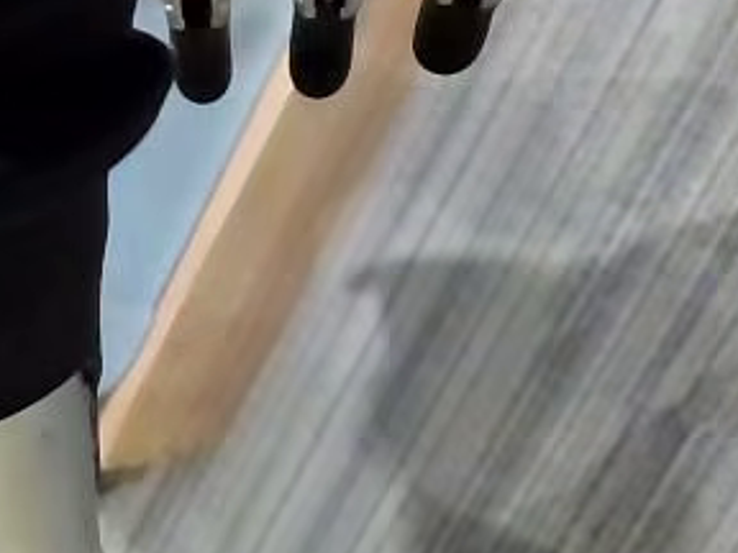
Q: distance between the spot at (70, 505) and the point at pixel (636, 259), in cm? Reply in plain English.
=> The vector from the spot at (70, 505) to the point at pixel (636, 259) has a length of 52.8 cm.
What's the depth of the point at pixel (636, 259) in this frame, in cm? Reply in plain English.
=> From the viewpoint of this photo, the point at pixel (636, 259) is 56.5 cm away.
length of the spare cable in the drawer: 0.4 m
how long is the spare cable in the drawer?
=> the spare cable is 0.4 m long.
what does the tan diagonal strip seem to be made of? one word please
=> wood
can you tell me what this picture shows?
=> it's a blurry close-up with dark gripper parts along the top and left, a tan strip running diagonally, a light blue area and a streaky grey surface.
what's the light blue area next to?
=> the light blue area is next to the tan diagonal strip.
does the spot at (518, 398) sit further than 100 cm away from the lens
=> No
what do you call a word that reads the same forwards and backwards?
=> a palindrome
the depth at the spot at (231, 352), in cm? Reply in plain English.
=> The spot at (231, 352) is at a depth of 56.9 cm.
